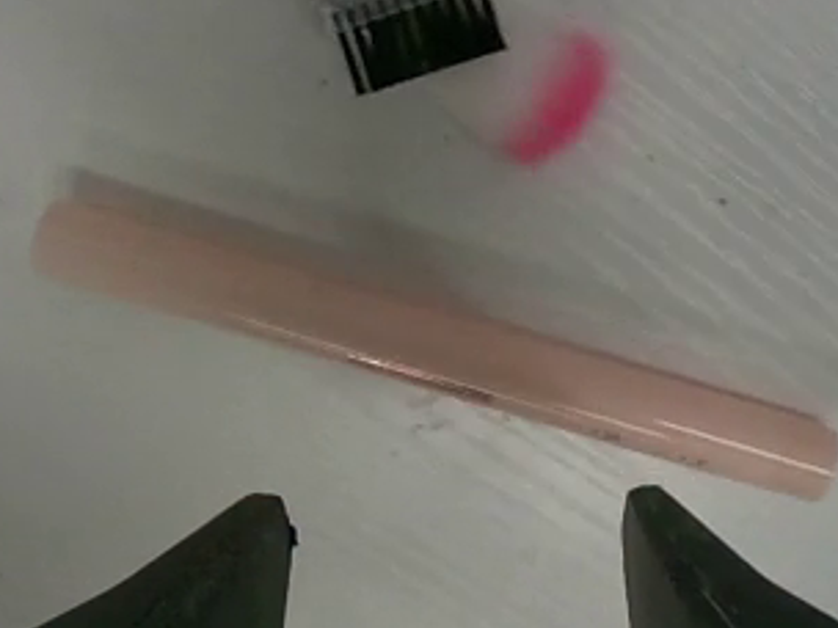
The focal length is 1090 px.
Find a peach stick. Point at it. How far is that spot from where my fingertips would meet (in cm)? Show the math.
Where the fingertips would meet: pixel (455, 512), depth: about 14.9 cm
Peach stick: pixel (434, 337), depth: about 17.3 cm
Forward = object depth - fingertip depth = 17.3 - 14.9 = 2.4 cm
Right of the fingertips: about -0.4 cm
Down from the fingertips: about -2.5 cm
Straight-line distance = sqrt(forward^2 + right^2 + down^2) = sqrt(2.4^2 + (-0.4)^2 + (-2.5)^2) = 3.5 cm
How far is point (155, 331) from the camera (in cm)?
18.1
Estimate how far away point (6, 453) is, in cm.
19.4
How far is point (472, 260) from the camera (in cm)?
17.0
